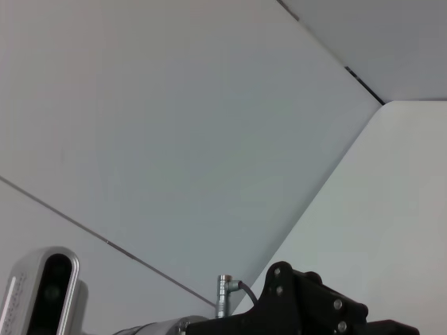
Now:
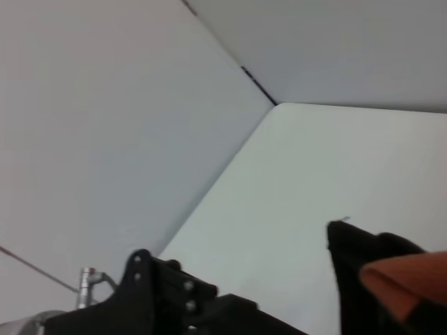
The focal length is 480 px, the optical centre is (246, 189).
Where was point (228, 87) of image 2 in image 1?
[332, 90]
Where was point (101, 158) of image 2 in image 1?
[213, 171]
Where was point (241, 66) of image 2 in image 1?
[345, 66]
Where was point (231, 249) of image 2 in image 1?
[348, 255]
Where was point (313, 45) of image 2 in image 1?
[427, 36]
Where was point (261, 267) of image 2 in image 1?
[384, 274]
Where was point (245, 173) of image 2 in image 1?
[355, 176]
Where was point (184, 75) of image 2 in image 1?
[288, 82]
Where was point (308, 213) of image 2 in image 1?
[432, 215]
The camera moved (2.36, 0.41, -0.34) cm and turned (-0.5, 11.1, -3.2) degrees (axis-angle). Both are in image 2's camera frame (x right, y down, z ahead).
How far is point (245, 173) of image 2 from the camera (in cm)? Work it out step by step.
Match in image 1: (355, 176)
Lens distortion: small
Without the rotation = (355, 176) rotated by (0.5, -11.1, 3.2) degrees = (261, 176)
Shift in x = 261 − 245 = 16 px
Pixels from centre = 261 − 246 = 15 px
Depth = (focal length × move right − pixels from centre × move ahead) ÷ shift = (480 × 2.36 − 15 × (-0.34)) ÷ 16 = (1132.8 − (-5.1)) ÷ 16 = 1137.9 ÷ 16 = 71.1 cm
